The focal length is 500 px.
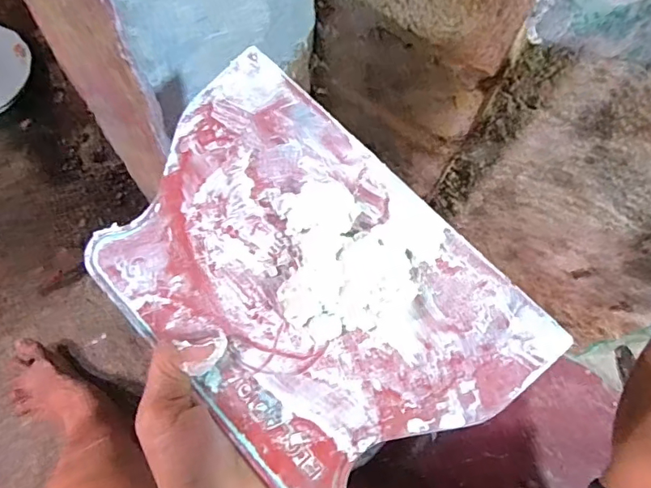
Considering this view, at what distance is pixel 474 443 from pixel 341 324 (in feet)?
1.729

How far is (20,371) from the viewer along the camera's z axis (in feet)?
2.151

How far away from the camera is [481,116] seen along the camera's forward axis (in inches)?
19.93

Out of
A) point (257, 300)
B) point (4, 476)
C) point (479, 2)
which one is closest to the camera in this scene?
point (257, 300)

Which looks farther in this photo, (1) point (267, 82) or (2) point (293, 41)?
(2) point (293, 41)

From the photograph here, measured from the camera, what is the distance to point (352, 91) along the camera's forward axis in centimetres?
52.7

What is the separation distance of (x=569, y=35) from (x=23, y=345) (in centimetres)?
70.7

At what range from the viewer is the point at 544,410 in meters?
0.679

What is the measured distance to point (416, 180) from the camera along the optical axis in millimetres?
572

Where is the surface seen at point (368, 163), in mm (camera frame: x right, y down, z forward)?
(20, -38, 251)

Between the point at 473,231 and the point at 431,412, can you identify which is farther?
the point at 473,231

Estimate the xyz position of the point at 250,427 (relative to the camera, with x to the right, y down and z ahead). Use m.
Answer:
(-0.035, 0.086, 0.226)

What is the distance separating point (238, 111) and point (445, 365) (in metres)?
0.162

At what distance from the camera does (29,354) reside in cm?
66.1

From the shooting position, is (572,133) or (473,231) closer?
(572,133)

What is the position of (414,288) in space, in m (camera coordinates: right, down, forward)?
(0.040, 0.021, 0.230)

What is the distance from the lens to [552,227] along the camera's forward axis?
560 mm

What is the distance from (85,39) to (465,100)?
0.982 ft

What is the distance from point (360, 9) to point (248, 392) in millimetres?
340

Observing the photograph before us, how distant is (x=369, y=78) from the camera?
0.495 metres

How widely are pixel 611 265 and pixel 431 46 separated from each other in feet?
1.003

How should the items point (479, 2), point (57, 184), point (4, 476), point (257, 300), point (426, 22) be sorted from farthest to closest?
point (57, 184) → point (4, 476) → point (426, 22) → point (479, 2) → point (257, 300)

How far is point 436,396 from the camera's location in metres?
0.220
